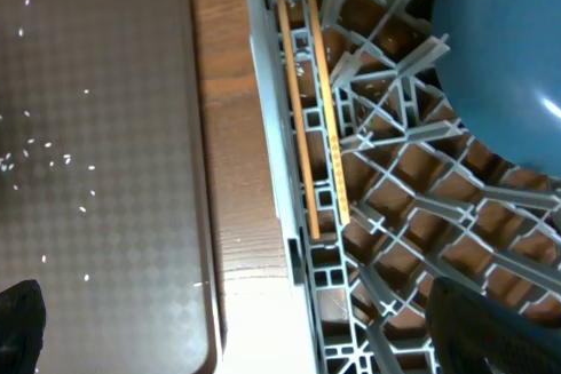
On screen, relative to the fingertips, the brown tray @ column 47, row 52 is higher.
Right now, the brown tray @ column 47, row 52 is 35.4 centimeters from the gripper tips.
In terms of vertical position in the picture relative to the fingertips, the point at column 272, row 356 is further down.
